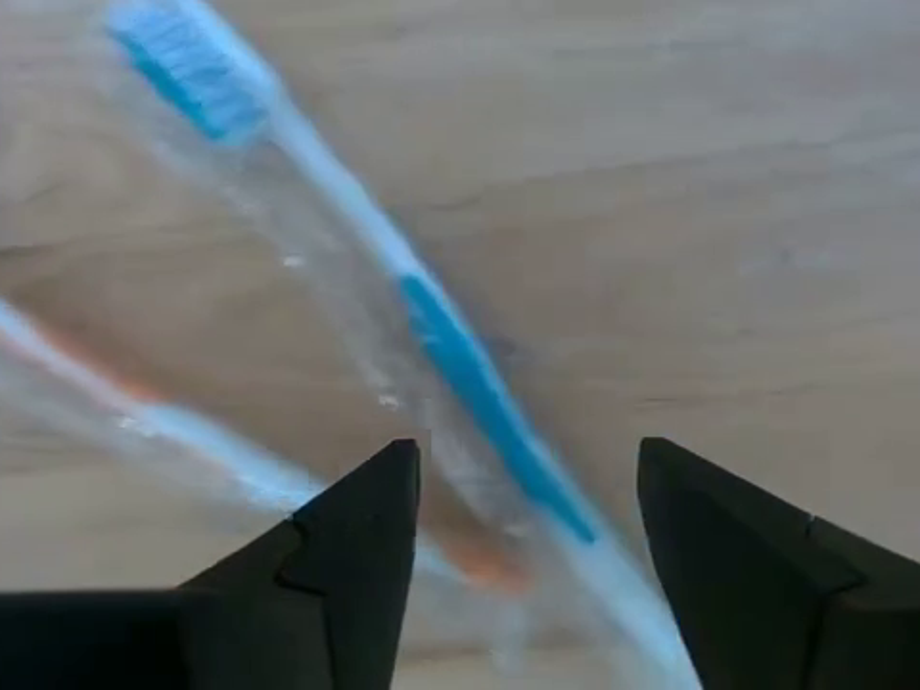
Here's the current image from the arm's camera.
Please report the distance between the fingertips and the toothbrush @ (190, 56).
4.0 in
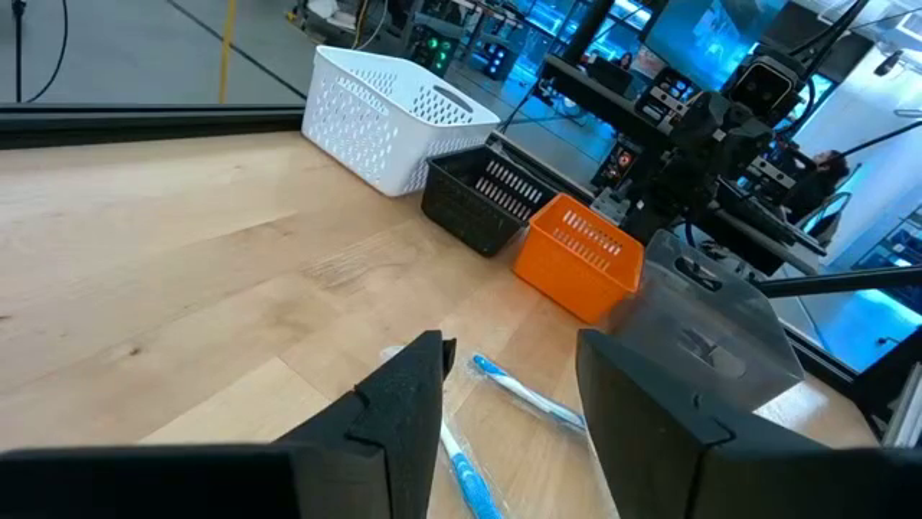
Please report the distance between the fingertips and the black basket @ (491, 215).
12.5 in
